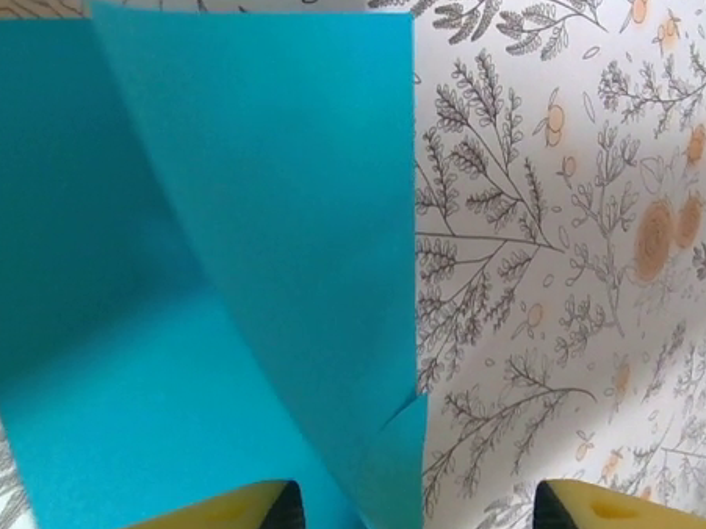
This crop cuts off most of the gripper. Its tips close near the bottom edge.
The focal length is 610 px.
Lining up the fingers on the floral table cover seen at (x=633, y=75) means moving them 3in to the right and 2in up.
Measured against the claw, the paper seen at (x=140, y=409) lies left.
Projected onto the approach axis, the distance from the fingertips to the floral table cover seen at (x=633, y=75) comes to 7in.
